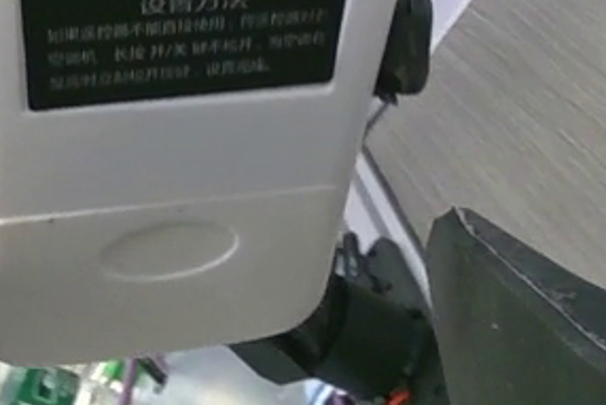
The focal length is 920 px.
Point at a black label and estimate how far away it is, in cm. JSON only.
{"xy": [187, 37], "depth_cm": 10.1}
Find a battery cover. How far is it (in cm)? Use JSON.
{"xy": [164, 247], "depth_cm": 11.8}
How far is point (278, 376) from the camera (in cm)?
53.4
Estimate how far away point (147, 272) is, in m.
0.121
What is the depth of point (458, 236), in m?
0.127
